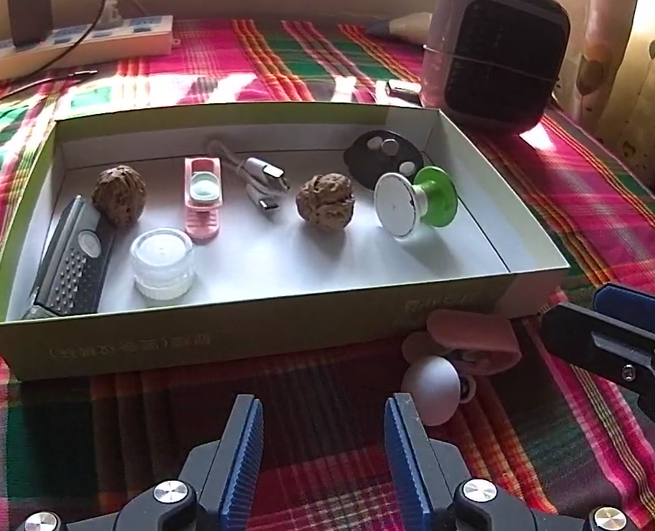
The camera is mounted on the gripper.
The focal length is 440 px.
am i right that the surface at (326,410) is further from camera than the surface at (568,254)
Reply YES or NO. NO
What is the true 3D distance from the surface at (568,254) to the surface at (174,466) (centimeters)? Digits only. 25.1
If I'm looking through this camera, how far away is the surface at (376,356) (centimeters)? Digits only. 17.7
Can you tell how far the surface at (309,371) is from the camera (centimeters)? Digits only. 16.7
